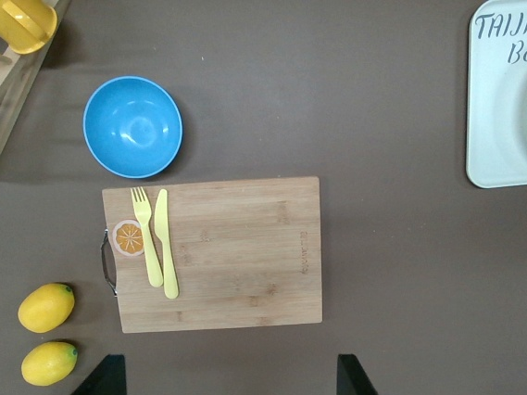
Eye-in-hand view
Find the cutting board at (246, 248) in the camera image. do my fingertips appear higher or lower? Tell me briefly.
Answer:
The fingertips are lower in the camera image.
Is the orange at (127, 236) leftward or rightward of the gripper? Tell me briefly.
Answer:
Should be left.
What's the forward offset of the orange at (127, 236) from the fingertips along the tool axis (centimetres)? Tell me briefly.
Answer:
38.8 cm in the pointing direction.
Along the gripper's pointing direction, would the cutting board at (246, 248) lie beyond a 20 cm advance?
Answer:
Yes
